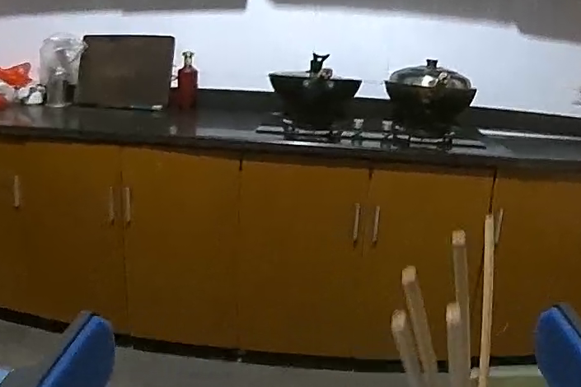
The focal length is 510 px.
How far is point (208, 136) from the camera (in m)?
1.438
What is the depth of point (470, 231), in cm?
148.1
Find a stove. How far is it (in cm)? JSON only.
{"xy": [348, 131], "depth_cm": 157.6}
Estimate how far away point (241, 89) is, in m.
1.964
